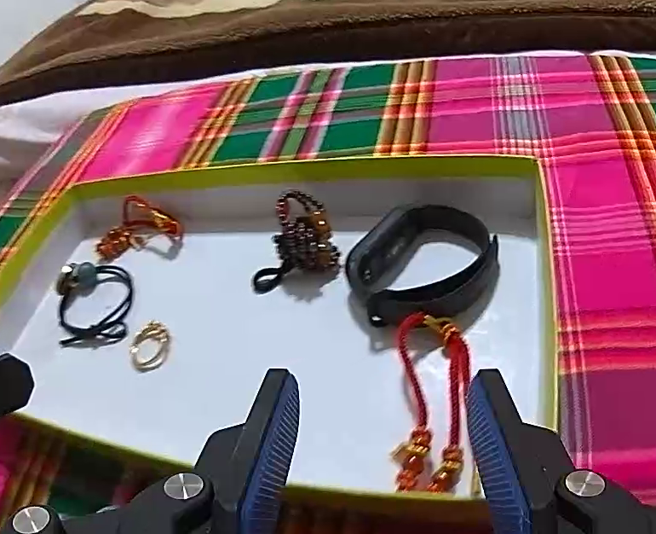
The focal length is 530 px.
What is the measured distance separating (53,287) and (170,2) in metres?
0.688

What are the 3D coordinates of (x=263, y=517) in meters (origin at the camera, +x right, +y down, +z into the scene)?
(-0.012, 0.043, 0.084)

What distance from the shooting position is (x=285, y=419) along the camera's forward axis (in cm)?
10.9

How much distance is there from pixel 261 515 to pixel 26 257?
0.260m

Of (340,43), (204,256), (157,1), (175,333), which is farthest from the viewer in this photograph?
(157,1)

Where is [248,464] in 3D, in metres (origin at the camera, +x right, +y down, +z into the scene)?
(-0.014, 0.034, 0.086)

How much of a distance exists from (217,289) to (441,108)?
17.7 centimetres

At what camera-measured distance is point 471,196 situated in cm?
23.0

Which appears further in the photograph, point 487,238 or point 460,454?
point 487,238

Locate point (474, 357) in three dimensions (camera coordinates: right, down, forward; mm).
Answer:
(55, 34, 190)

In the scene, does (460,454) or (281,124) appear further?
(281,124)

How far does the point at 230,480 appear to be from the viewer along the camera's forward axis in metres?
0.082

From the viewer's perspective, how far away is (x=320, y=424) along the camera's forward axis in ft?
0.615

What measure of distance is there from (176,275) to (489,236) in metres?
0.156

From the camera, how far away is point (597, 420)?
159 millimetres

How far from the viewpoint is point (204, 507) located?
0.077 metres

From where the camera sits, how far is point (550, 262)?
17.3 cm

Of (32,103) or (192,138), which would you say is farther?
(32,103)

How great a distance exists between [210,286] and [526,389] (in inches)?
6.02

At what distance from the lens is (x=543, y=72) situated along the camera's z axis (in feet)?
1.033

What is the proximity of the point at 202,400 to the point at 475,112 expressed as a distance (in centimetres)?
22.7

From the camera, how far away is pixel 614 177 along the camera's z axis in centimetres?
23.3

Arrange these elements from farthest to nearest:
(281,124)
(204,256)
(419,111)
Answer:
(281,124) → (419,111) → (204,256)
